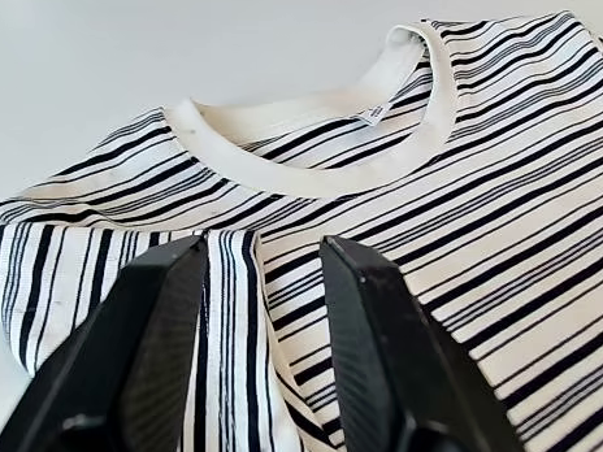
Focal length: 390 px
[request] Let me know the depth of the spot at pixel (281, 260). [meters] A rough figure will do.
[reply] About 0.16 meters
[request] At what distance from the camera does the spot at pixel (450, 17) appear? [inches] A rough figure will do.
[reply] About 11 inches
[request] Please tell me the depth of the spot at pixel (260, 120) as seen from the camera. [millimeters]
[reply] About 196 millimeters
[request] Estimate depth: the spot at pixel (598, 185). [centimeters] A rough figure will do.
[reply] About 20 centimeters
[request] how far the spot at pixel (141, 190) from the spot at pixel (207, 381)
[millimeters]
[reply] About 90 millimeters
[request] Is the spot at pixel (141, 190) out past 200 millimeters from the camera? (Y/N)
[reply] N
